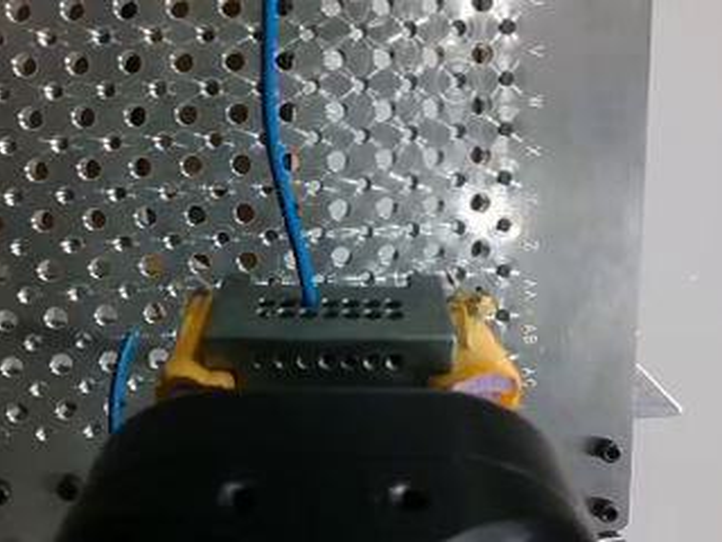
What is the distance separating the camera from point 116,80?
28.0cm

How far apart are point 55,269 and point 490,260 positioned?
19.4 centimetres

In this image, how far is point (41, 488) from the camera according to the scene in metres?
0.30

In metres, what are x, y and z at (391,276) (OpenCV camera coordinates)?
(0.014, 0.003, 0.311)

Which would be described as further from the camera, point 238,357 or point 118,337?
point 118,337

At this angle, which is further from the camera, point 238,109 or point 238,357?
point 238,109

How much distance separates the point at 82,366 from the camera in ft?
0.98

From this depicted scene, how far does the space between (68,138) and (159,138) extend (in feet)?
0.12

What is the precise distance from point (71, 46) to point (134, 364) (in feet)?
0.45

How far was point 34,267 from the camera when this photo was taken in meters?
0.29

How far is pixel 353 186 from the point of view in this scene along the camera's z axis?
0.30 meters

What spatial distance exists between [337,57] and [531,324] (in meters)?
0.15

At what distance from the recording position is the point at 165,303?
29.8 cm

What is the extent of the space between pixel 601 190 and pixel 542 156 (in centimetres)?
3.2

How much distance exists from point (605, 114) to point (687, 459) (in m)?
0.20

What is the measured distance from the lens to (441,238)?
310mm

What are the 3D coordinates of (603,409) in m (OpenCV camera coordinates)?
(0.117, 0.067, 0.334)

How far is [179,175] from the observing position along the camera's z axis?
290 mm

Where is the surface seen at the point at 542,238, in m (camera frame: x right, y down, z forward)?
(0.083, -0.015, 0.316)

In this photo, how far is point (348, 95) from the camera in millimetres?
292

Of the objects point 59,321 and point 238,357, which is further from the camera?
point 59,321
